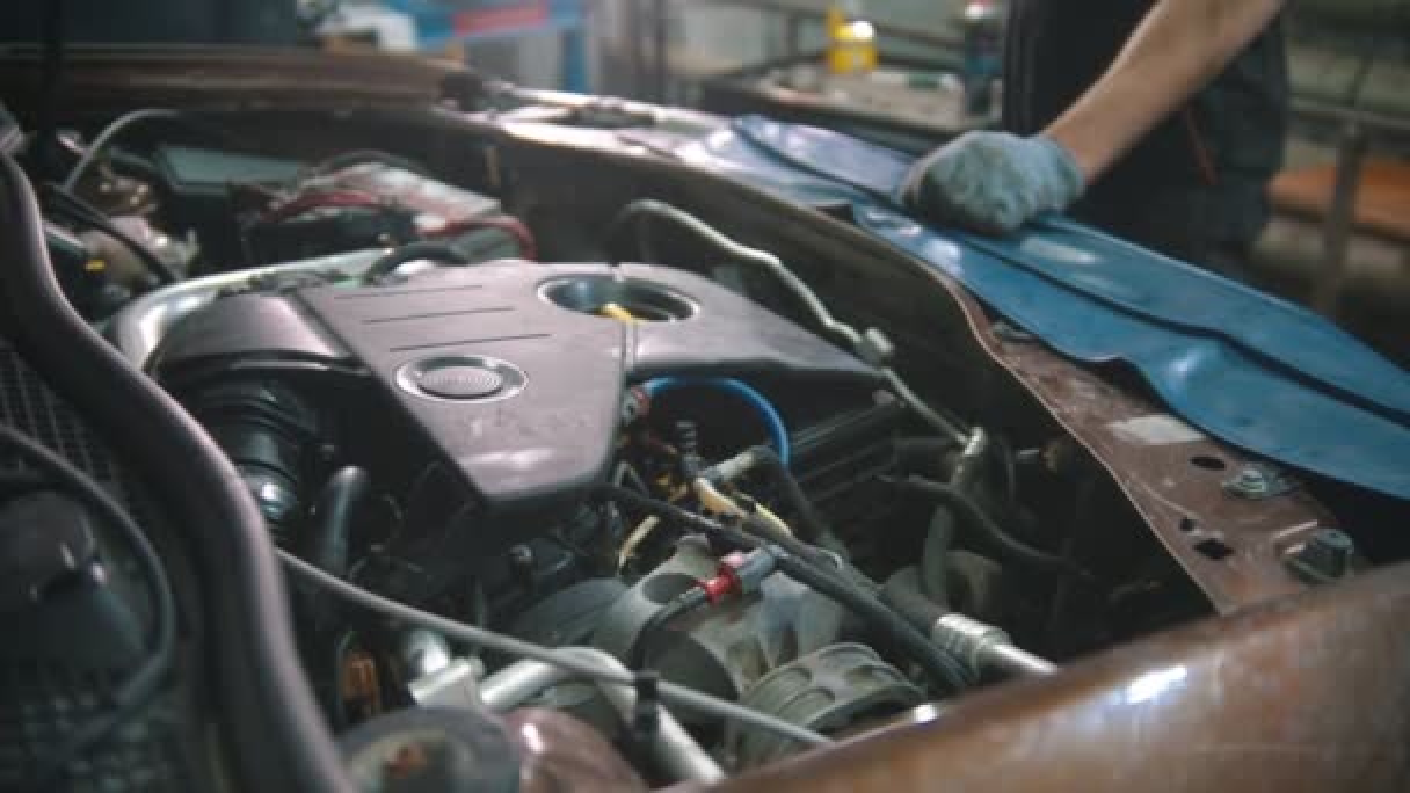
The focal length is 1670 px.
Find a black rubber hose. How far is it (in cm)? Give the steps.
Position in the image: (812, 578)
Opposite edges: (599, 485), (961, 671)
Apparent size = √((961 − 599)² + (671 − 485)²) = 407 px
True size ≈ 28.6 cm
Depth = focal length × true size / apparent size = 1670 × 28.6 / 407 = 117.4 cm
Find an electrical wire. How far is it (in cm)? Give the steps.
Position in the image: (543, 652)
Opposite edges: (284, 564), (826, 740)
Apparent size = √((826 − 284)² + (740 − 564)²) = 570 px
True size ≈ 34.6 cm
Depth = focal length × true size / apparent size = 1670 × 34.6 / 570 = 101.4 cm
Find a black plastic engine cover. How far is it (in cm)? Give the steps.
Position in the image: (515, 360)
Opposite edges: (161, 353), (877, 374)
Apparent size = √((877 − 161)² + (374 − 353)²) = 716 px
True size ≈ 58.2 cm
Depth = focal length × true size / apparent size = 1670 × 58.2 / 716 = 135.7 cm
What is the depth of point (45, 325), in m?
1.24
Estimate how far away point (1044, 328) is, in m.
1.53
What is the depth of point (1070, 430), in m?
1.35
